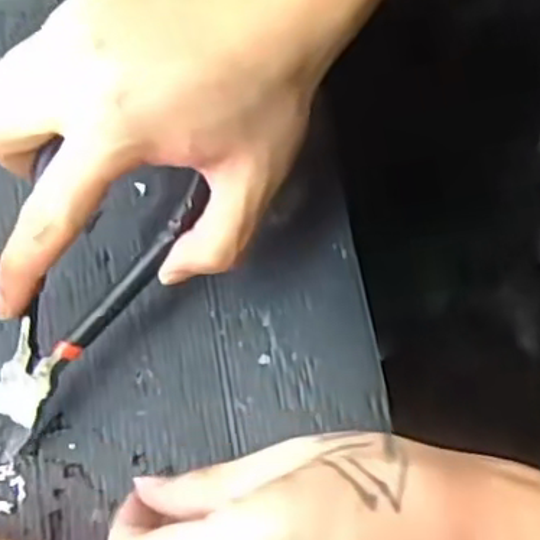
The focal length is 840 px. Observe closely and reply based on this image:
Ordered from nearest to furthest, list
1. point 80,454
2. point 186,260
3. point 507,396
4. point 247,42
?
point 247,42, point 186,260, point 80,454, point 507,396

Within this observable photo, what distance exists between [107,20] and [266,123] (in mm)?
68

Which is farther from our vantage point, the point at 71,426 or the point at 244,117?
the point at 71,426

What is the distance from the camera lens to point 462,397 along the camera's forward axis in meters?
0.546

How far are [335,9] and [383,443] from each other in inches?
5.91

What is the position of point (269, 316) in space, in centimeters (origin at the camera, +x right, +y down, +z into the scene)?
(0.0, 2.0, 36.3)

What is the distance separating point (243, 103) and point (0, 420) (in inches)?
6.29

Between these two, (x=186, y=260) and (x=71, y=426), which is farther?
(x=71, y=426)

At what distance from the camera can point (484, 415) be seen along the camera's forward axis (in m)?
0.517

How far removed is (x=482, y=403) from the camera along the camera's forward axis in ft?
1.706

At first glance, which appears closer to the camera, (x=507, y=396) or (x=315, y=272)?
(x=315, y=272)

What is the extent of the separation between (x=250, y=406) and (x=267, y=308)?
43 mm

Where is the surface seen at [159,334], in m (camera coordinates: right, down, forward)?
(-0.048, 0.028, 0.365)

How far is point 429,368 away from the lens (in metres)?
0.596

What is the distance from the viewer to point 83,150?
286 millimetres

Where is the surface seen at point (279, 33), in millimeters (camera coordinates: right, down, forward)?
(3, -80, 285)

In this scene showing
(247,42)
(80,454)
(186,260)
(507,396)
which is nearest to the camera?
(247,42)

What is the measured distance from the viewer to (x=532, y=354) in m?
0.478

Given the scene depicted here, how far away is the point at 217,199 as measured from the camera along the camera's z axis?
1.004 ft

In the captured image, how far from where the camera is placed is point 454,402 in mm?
555

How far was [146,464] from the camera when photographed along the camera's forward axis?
0.343 meters

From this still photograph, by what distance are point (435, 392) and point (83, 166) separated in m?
0.366

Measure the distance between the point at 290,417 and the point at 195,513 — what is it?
0.066m
